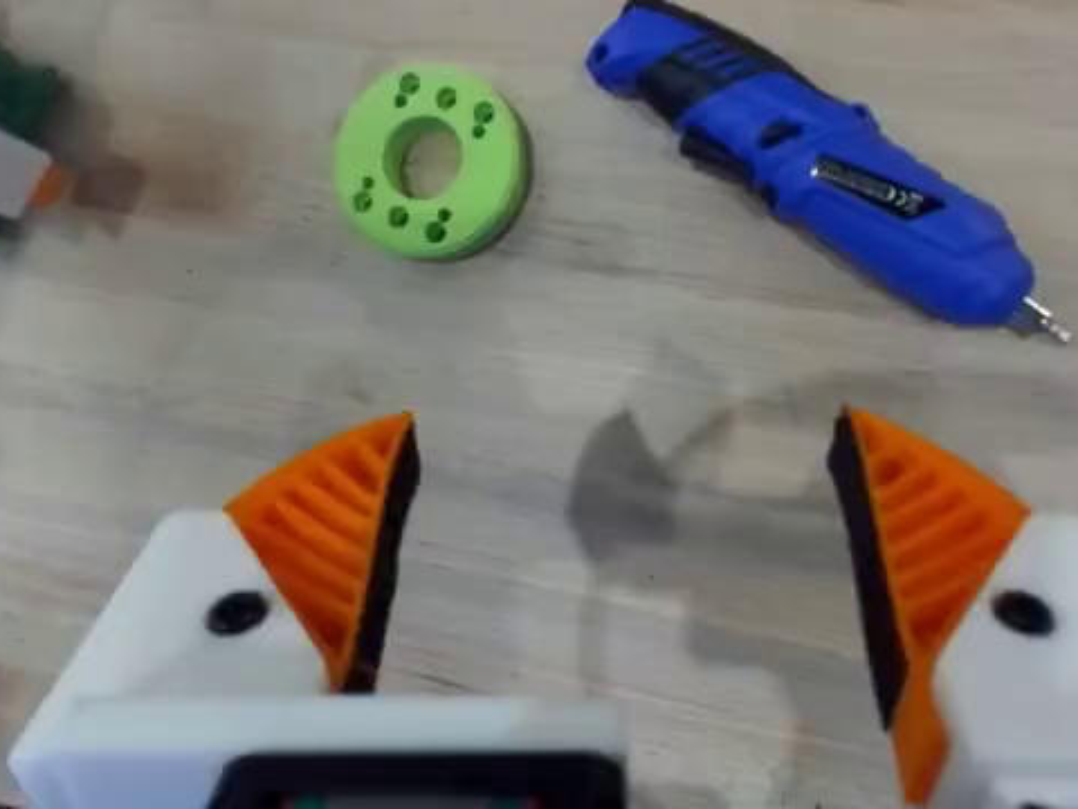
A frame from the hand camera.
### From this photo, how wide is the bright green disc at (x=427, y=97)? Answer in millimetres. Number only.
89

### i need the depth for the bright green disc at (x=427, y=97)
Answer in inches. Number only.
14.6

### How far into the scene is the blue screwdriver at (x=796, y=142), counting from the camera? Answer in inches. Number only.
12.8

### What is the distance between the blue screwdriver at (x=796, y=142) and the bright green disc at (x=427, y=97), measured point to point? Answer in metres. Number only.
0.166

